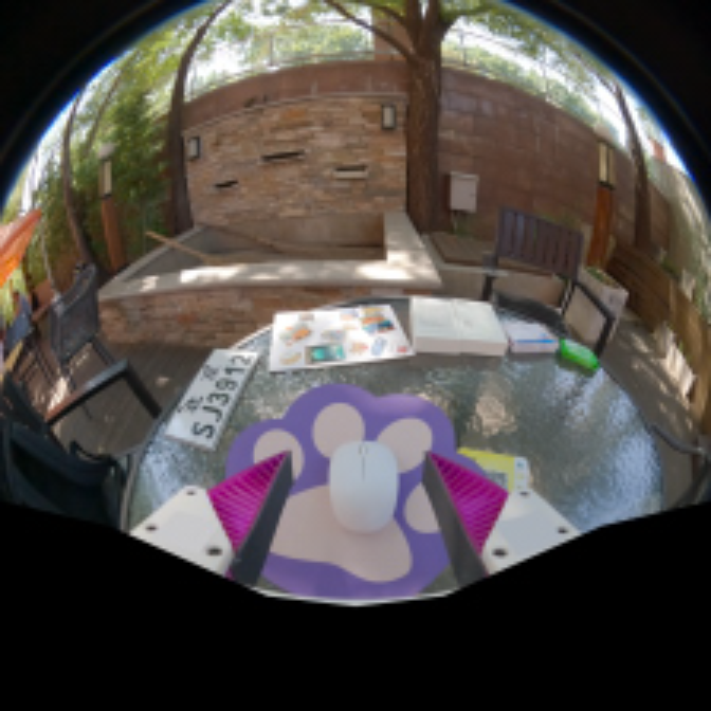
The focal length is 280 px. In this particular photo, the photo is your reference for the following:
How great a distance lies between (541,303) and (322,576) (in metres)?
1.51

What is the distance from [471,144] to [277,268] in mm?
2700

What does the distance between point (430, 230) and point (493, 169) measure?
3.889 feet

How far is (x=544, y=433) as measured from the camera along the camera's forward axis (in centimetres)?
28.0

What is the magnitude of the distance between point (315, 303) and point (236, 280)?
1.438 ft

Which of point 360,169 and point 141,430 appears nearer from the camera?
point 141,430

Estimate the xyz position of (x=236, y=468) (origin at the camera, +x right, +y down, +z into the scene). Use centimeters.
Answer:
(-12.7, 12.1, 25.8)

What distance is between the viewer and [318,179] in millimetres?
2499

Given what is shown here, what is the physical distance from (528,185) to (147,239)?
4599 millimetres

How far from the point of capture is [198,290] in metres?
1.35

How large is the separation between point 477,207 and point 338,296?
2.53 metres

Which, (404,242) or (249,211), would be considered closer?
(404,242)

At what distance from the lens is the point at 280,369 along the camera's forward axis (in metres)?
0.38

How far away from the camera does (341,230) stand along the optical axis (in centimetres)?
283.6

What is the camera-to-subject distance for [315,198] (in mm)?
2644

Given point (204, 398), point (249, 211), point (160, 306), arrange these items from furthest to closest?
1. point (249, 211)
2. point (160, 306)
3. point (204, 398)

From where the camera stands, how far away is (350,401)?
332 mm

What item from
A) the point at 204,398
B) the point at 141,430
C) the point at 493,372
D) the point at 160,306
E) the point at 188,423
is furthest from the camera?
the point at 160,306

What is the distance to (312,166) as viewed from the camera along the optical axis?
240.9 centimetres

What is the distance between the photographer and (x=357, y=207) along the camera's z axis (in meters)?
2.68

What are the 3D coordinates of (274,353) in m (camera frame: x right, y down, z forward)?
(-0.122, -0.001, 0.405)

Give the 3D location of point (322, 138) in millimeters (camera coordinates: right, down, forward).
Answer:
(-347, -2226, 2186)

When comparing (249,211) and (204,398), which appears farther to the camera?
(249,211)
